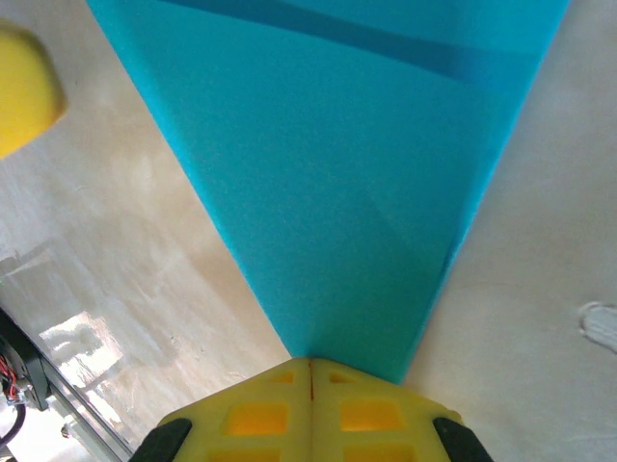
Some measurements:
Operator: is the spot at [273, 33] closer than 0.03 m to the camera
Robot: No
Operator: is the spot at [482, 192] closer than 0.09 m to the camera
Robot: Yes
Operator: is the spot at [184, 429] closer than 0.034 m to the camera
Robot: No
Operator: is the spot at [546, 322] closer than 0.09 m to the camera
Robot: Yes
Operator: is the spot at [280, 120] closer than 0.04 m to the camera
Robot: No
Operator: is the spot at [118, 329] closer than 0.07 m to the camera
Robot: No
